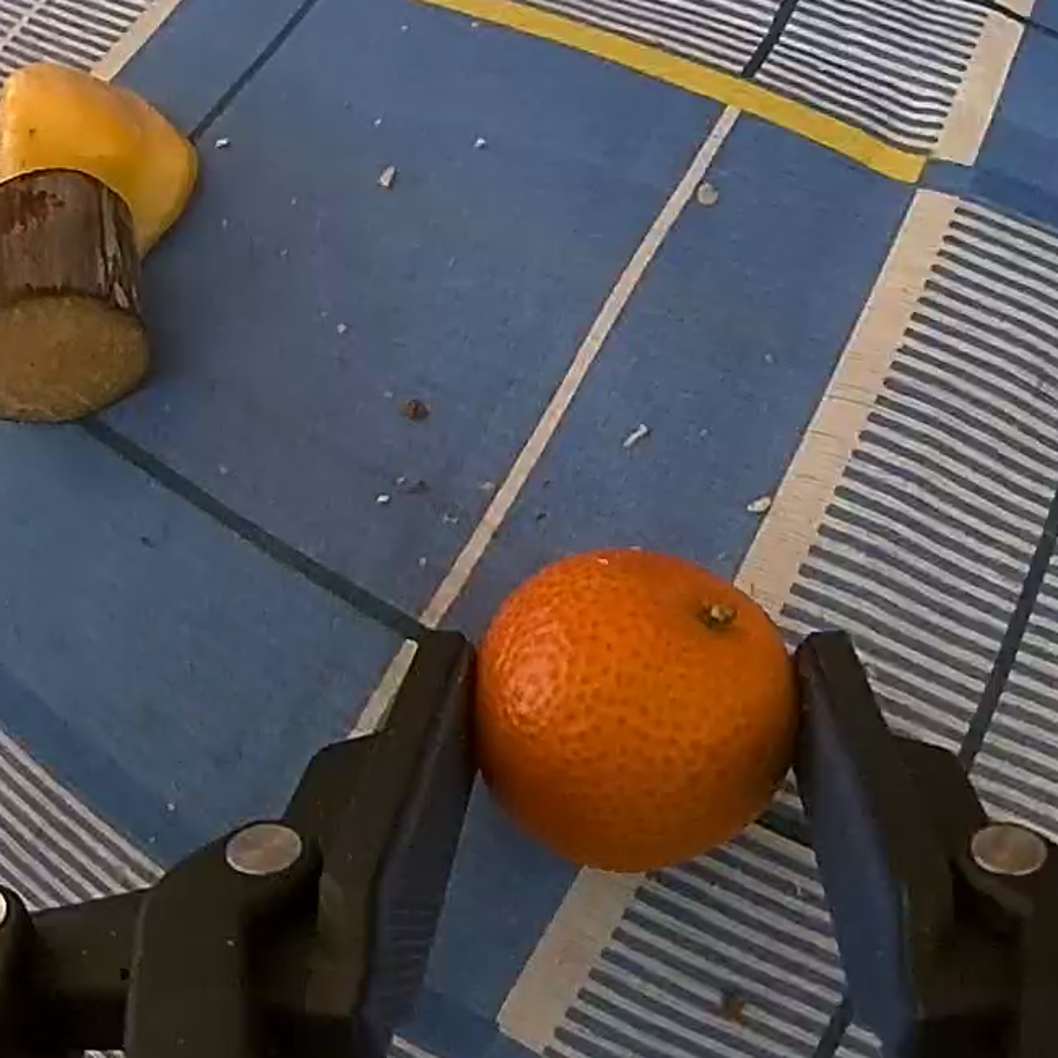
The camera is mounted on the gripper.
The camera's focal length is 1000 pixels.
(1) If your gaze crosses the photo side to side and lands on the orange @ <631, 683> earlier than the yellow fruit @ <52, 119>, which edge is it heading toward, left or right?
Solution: left
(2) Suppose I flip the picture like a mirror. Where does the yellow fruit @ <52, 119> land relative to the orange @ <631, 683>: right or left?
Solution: right
